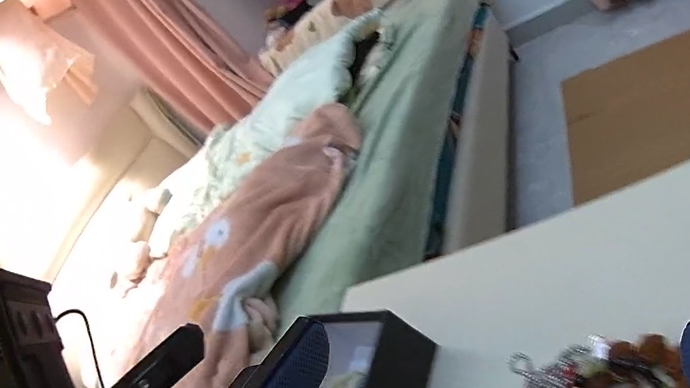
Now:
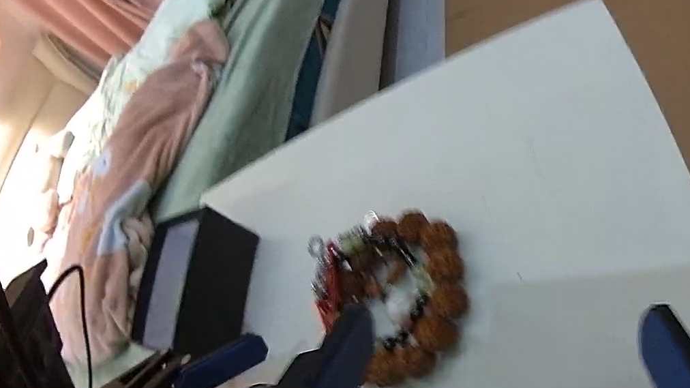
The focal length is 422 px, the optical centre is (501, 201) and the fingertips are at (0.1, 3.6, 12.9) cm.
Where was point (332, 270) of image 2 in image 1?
out of view
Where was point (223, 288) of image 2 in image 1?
out of view
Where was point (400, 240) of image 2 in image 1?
[645, 364]
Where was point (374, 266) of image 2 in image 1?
out of view
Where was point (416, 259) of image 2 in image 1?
[663, 383]
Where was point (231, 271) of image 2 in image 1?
[408, 381]
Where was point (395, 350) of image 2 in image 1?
out of view
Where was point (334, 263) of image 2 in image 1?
[572, 387]
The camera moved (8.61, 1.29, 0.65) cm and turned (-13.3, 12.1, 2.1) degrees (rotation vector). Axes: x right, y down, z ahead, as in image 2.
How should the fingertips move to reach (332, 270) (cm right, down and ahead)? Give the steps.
Match in image 1: out of view, so can't triangulate
Depth: about 21.7 cm
Right of the camera: about -9.3 cm
Down from the camera: about 3.8 cm
Offset = (right, down, depth) - fingertips = (-9.3, 3.8, 21.7) - (0.1, 3.6, 12.9) = (-9.4, 0.2, 8.8) cm
Would the fingertips close on that exact spot? no
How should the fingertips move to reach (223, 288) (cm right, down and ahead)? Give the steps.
Match in image 1: out of view, so can't triangulate
Depth: about 26.1 cm
Right of the camera: about -20.8 cm
Down from the camera: about 6.5 cm
Offset = (right, down, depth) - fingertips = (-20.8, 6.5, 26.1) - (0.1, 3.6, 12.9) = (-20.9, 2.9, 13.2) cm
Would the fingertips close on that exact spot? no
